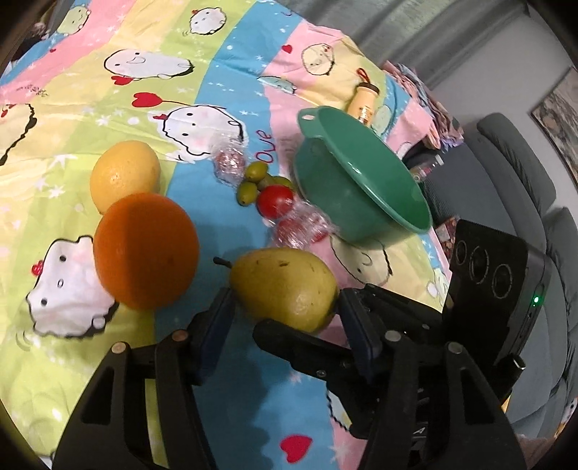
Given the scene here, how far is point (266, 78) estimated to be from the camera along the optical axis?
418 mm

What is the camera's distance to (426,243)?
44.6cm

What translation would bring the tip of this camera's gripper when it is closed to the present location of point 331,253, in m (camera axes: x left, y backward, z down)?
(-0.044, -0.099, -0.017)

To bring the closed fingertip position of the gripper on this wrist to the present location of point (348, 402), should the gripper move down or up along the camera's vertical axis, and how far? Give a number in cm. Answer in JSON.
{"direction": "down", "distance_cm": 4.2}

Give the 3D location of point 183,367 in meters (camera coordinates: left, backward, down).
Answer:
(0.038, -0.062, 0.047)

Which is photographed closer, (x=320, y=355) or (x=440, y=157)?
(x=320, y=355)

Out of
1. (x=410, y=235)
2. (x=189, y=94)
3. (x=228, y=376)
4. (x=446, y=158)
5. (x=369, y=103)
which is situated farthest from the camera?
(x=446, y=158)

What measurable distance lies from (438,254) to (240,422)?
0.596m

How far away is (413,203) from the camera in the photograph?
0.974 ft

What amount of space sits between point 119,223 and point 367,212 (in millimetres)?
190

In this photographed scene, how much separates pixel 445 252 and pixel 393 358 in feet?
2.395

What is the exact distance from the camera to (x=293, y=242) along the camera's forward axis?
18.1cm

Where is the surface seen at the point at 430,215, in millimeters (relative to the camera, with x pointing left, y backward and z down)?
(-191, -258, -29)

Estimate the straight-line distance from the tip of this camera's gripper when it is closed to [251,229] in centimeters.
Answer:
7.9

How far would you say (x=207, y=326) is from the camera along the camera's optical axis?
0.270ft

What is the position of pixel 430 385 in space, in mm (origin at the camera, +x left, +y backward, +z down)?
(-58, -62, 61)

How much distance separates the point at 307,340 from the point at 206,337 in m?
0.045

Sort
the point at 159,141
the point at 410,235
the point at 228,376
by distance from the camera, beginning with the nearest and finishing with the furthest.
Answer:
1. the point at 228,376
2. the point at 159,141
3. the point at 410,235

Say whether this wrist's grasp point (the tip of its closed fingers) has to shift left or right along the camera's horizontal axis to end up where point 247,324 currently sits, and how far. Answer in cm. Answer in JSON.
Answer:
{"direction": "left", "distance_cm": 2.9}

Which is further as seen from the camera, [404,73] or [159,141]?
[404,73]

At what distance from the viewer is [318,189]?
0.217 m

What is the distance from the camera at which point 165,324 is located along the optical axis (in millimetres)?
113

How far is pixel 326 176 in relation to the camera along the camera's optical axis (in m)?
0.201

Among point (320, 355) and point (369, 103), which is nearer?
point (320, 355)

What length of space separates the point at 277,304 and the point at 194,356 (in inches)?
1.96

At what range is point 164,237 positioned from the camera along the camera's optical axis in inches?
3.60

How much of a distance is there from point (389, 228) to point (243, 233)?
0.458 feet
